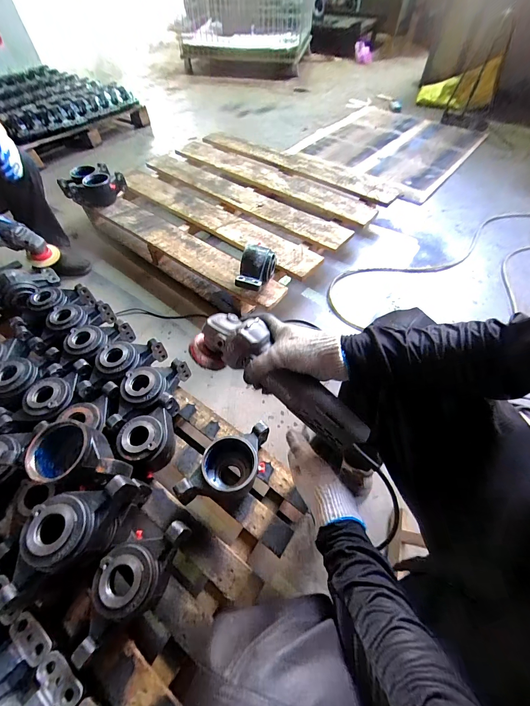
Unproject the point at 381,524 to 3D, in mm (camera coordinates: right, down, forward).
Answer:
(278, 411, 701)

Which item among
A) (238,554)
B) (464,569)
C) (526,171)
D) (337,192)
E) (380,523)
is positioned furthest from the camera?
(526,171)

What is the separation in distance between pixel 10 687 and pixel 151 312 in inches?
35.38

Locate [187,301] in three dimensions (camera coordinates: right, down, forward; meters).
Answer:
(-0.289, -0.195, 1.099)

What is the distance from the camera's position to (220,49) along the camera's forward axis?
1.617 m

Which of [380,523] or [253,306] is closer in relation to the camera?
[380,523]

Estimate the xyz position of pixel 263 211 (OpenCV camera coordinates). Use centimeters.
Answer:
(-0.6, -57.1, 118.0)

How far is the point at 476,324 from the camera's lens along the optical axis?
1.209 feet

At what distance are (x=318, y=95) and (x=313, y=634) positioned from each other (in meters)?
2.320

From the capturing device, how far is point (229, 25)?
5.739ft

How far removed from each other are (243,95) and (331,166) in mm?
746

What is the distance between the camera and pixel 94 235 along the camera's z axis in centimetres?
128.9

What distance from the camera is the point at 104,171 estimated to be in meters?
1.178

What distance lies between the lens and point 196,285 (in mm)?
1105

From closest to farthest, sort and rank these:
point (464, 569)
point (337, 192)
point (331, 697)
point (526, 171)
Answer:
1. point (331, 697)
2. point (464, 569)
3. point (337, 192)
4. point (526, 171)

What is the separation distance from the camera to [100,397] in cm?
69.7

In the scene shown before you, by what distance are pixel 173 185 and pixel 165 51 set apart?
1268 mm

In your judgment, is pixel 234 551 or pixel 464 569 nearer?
pixel 464 569

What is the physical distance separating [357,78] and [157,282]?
5.618ft

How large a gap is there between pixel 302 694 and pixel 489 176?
2.141m

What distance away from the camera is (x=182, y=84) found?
5.516 ft

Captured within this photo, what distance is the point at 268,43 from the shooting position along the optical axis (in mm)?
1642

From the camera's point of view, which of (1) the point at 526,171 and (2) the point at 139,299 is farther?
(1) the point at 526,171
